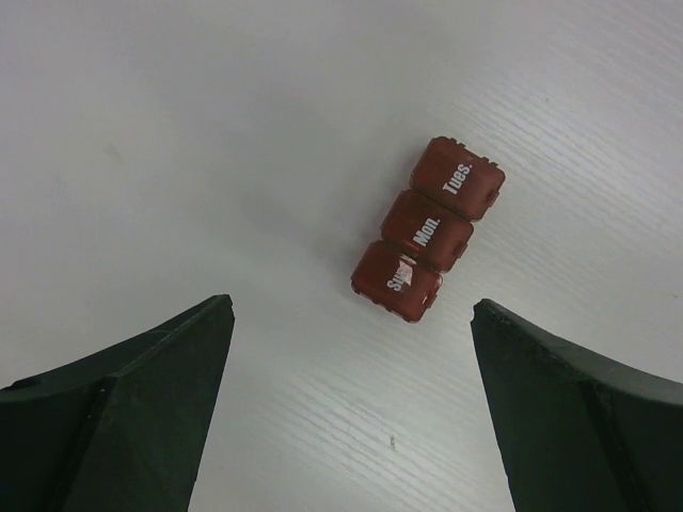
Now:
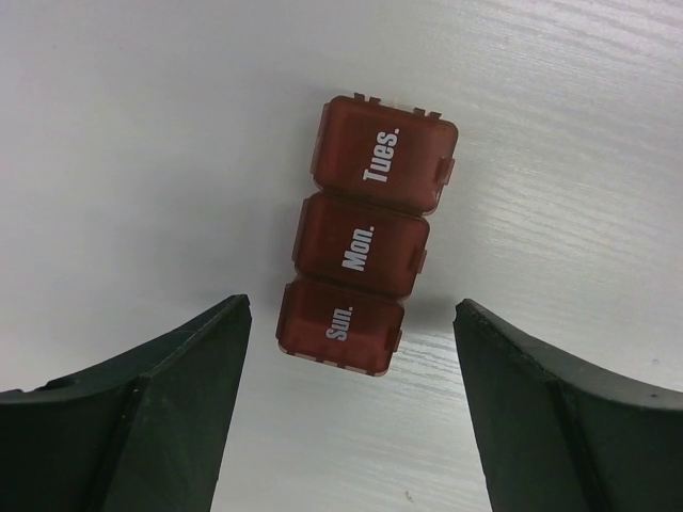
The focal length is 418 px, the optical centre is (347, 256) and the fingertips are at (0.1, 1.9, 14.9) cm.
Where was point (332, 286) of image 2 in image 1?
[401, 251]
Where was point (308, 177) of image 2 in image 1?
[408, 178]
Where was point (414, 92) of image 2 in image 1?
[487, 148]
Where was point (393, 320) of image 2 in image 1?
[433, 286]
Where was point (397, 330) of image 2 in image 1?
[433, 294]
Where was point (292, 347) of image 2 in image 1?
[360, 288]
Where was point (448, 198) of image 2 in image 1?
[490, 215]
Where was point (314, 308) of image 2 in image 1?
[384, 264]
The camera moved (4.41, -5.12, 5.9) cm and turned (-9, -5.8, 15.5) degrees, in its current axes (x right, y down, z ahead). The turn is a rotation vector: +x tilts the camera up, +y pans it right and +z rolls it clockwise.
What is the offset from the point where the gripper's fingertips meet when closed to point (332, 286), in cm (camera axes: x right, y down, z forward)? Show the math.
Match in image 1: (401, 251)
Lens distortion: small
Corrected for the turn = (401, 251) rotated by (9, 5.8, -15.5) degrees = (433, 164)
Parallax in y = 164 - 286 = -122 px
Pixels from centre = 164 - 256 = -92 px
Depth = (focal length * move down - pixels from centre * move ahead) / parallax = (418 * (-5.12) - (-92) * 5.9) / (-122) = (-2140.16 - (-542.8)) / (-122) = -1597.36 / (-122) = 13.1 cm
Right of the camera = (x - centre x) * depth / focal length = (332 - 347) * 13.1 / 418 = -0.5 cm
Down from the camera = (y - centre y) * depth / focal length = (286 - 256) * 13.1 / 418 = 0.9 cm
Offset = (right, down, depth) - fingertips = (-0.5, 0.9, 13.1) - (0.1, 1.9, 14.9) = (-0.6, -1.0, -1.8) cm
Between the fingers? no
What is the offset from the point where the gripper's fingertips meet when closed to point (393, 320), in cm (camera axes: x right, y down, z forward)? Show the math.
Match in image 1: (433, 286)
Lens distortion: small
Corrected for the turn = (433, 286) rotated by (9, 5.8, -15.5) degrees = (474, 190)
Parallax in y = 190 - 320 = -130 px
Pixels from centre = 190 - 256 = -66 px
Depth = (focal length * move down - pixels from centre * move ahead) / parallax = (418 * (-5.12) - (-66) * 5.9) / (-130) = (-2140.16 - (-389.4)) / (-130) = -1750.76 / (-130) = 13.5 cm
Right of the camera = (x - centre x) * depth / focal length = (393 - 347) * 13.5 / 418 = 1.5 cm
Down from the camera = (y - centre y) * depth / focal length = (320 - 256) * 13.5 / 418 = 2.1 cm
Offset = (right, down, depth) - fingertips = (1.5, 2.1, 13.5) - (0.1, 1.9, 14.9) = (1.4, 0.2, -1.4) cm
Between the fingers? yes
